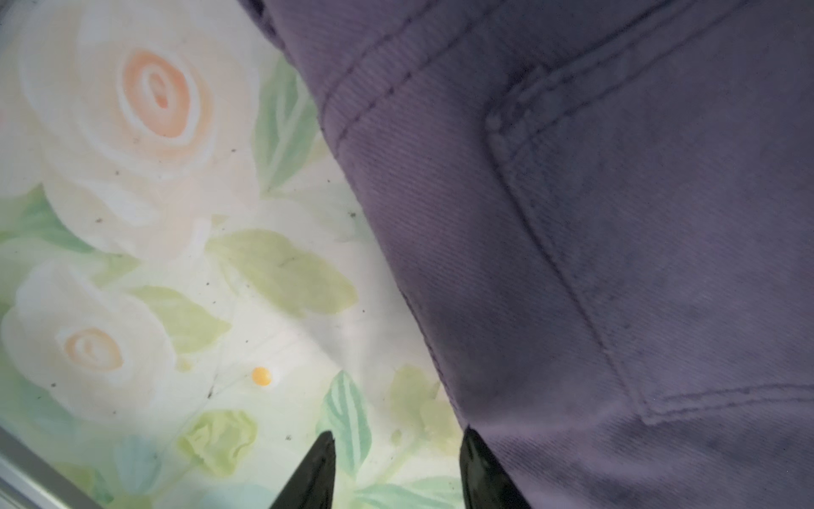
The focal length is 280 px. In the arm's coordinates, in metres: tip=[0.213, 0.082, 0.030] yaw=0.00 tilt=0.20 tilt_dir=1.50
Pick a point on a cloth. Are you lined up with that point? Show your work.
Cloth: at (575, 151)
Where the gripper would land: (393, 389)
Error right in the picture: about 0.052 m
Error up in the picture: about 0.084 m
Picture right, in the arm's axes = (cos(yaw), sin(yaw)) = (cos(0.00), sin(0.00)) = (1.000, 0.000)
Picture up, in the arm's axes = (-sin(yaw), cos(yaw)) = (0.000, 1.000)
Move = error right * picture right + error up * picture up = 0.052 * (1.000, 0.000) + 0.084 * (0.000, 1.000) = (0.052, 0.084) m
Target = tip + move = (0.213, 0.082) + (0.052, 0.084) = (0.265, 0.166) m
Distance to move = sqrt(0.052^2 + 0.084^2) = 0.099 m
Lined up (within 0.02 m)? 0.099 >= 0.02, so no
